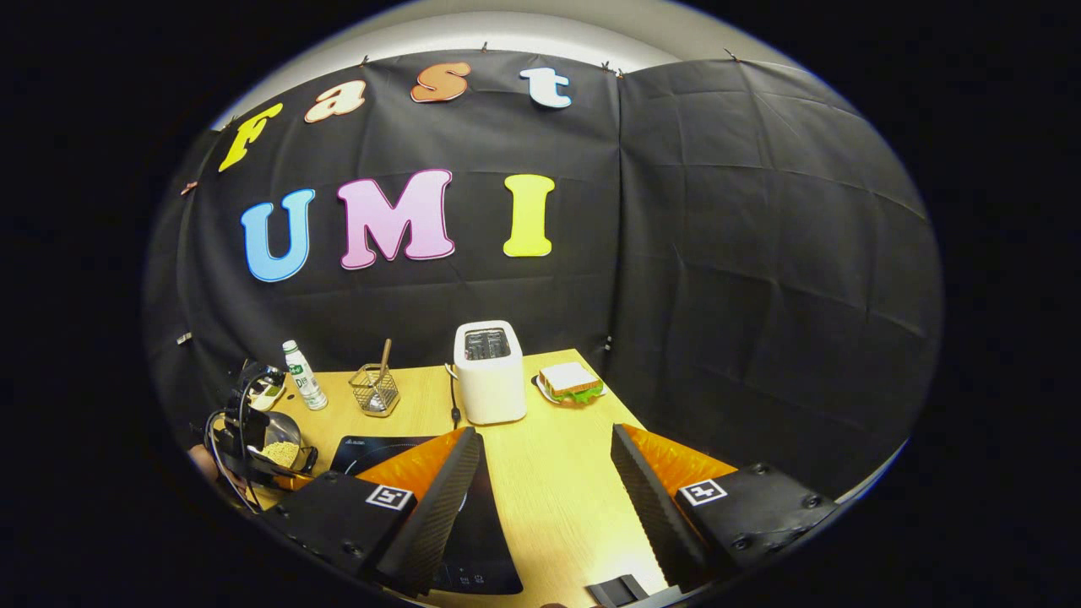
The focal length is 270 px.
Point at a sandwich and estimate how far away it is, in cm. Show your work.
Location: (572, 385)
Edge pixels: (543, 384), (601, 381)
Apparent span = sqrt((601 - 543)^2 + (384 - 381)^2) = 58 px
True span: about 12.9 cm
Depth = focal length * true span / apparent span = 270 * 12.9 / 58 = 60.1 cm
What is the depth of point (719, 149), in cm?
60.8
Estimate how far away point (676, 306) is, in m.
0.910
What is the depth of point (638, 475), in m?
0.090
